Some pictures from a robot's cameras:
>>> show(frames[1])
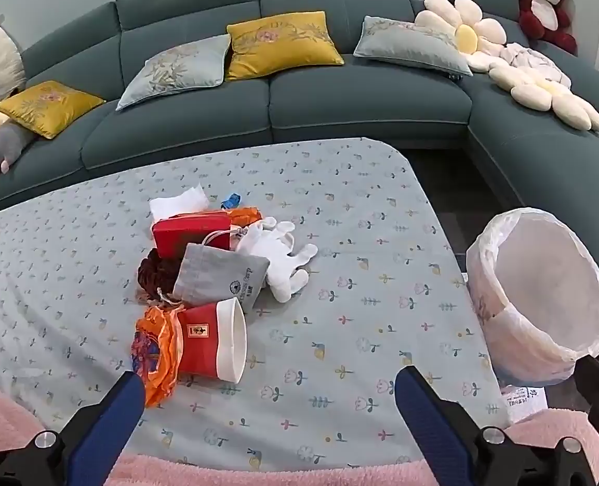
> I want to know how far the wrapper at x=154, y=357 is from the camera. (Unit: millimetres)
307
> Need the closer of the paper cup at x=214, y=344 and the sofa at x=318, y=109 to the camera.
paper cup
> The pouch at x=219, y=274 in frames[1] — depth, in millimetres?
352
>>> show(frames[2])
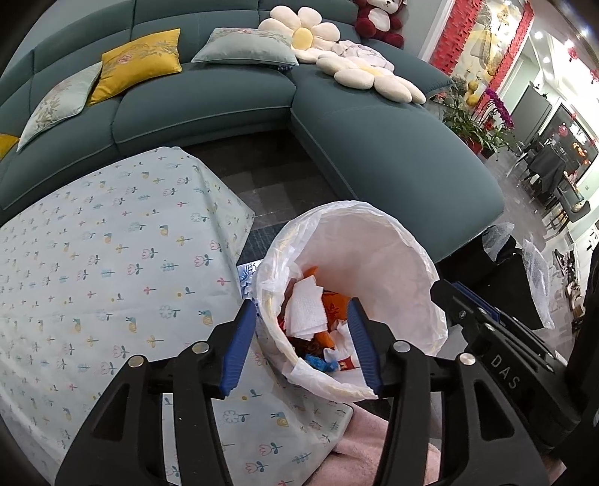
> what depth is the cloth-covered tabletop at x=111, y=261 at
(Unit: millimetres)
236
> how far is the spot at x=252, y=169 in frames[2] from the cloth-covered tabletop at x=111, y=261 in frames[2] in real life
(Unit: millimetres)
843
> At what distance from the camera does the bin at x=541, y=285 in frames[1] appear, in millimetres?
460
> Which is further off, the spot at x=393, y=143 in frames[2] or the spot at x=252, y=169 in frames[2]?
spot at x=252, y=169 in frames[2]
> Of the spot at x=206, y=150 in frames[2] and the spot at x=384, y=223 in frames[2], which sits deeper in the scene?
spot at x=206, y=150 in frames[2]
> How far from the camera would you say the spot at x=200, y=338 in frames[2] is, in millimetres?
220
